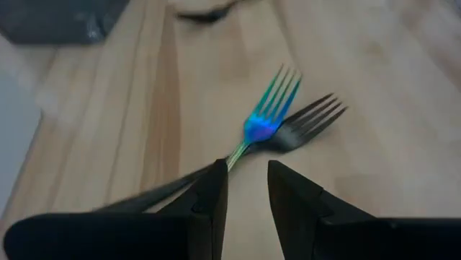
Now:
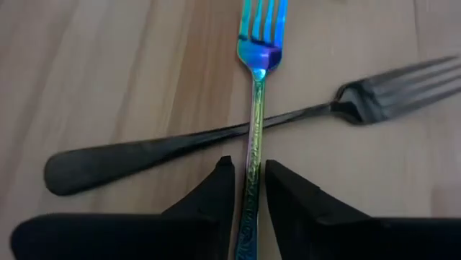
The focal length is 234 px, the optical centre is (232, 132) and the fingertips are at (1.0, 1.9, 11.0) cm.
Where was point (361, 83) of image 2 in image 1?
[279, 125]
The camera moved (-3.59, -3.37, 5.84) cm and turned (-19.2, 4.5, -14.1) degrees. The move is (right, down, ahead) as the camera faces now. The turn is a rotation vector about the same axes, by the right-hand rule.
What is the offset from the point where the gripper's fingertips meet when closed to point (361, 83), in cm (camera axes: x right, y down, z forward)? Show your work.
Match in image 1: (279, 125)
Lens distortion: small
With the camera's turn undone = (279, 125) rotated by (19.2, -4.5, 14.1) degrees = (273, 54)
Parallax in x = 273 - 361 = -88 px
Pixels from centre = 273 - 232 = 41 px
Depth = (focal length * move right - pixels from centre * move ahead) / parallax = (234 * (-3.59) - 41 * 5.84) / (-88) = (-840.06 - 239.44) / (-88) = -1079.5 / (-88) = 12.3 cm
Right of the camera = (x - centre x) * depth / focal length = (361 - 232) * 12.3 / 234 = 6.8 cm
Down from the camera = (y - centre y) * depth / focal length = (83 - 132) * 12.3 / 234 = -2.6 cm
From the fingertips = (right, down, depth) - fingertips = (6.8, -2.6, 12.3) - (1.0, 1.9, 11.0) = (5.8, -4.5, 1.3) cm
Would the fingertips close on that exact spot? no
